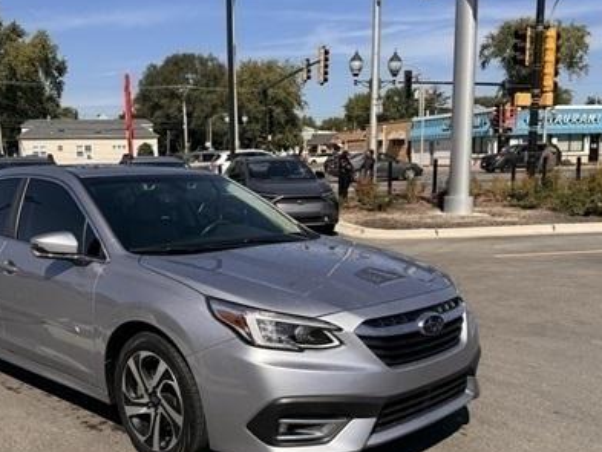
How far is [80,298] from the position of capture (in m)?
4.54

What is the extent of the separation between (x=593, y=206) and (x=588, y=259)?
272 inches

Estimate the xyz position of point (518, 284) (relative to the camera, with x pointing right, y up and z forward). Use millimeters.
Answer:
(2614, -712, 10074)

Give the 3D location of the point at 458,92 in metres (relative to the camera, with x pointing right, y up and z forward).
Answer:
(3.55, 3.00, 19.07)

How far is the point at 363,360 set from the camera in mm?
3734

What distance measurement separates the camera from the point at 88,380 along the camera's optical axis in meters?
4.59

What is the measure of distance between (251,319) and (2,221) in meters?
2.67

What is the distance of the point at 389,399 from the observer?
3795mm

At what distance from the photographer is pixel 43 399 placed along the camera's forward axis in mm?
5308

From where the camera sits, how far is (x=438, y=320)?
4.13m

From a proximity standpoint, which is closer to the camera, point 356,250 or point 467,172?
point 356,250

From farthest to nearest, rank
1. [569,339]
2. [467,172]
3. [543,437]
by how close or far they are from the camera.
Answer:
[467,172], [569,339], [543,437]

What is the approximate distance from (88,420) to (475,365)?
92.0 inches

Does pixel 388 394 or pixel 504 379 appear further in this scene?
pixel 504 379

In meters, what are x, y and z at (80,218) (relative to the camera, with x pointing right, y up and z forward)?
(-1.34, 0.05, 4.90)

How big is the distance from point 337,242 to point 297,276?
1124 millimetres

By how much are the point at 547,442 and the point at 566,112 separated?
248ft

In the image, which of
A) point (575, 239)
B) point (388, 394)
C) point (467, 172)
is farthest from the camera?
point (467, 172)

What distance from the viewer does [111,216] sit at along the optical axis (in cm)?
481

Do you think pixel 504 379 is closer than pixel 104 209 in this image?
No

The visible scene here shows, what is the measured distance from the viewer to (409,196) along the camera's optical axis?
21224 millimetres

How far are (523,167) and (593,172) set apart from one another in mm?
27903

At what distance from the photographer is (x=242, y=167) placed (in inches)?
711
